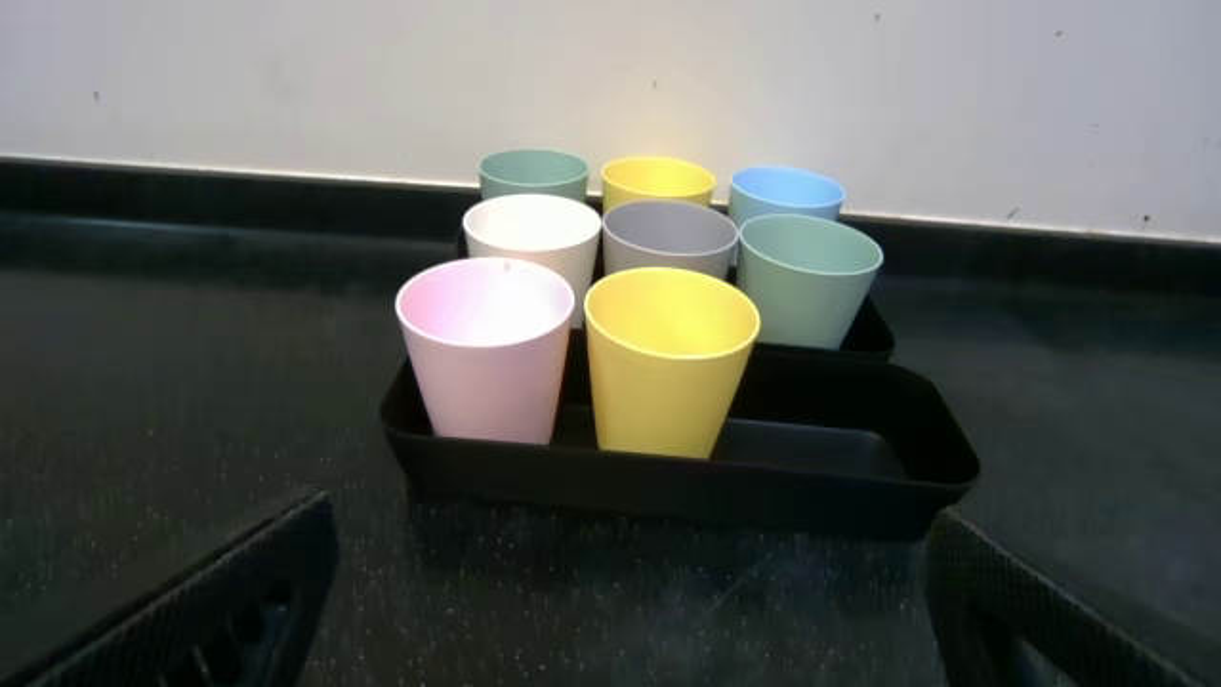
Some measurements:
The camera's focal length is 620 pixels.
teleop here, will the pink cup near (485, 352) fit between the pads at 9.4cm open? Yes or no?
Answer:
Yes.
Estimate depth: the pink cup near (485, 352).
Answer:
It's about 24.1cm away.
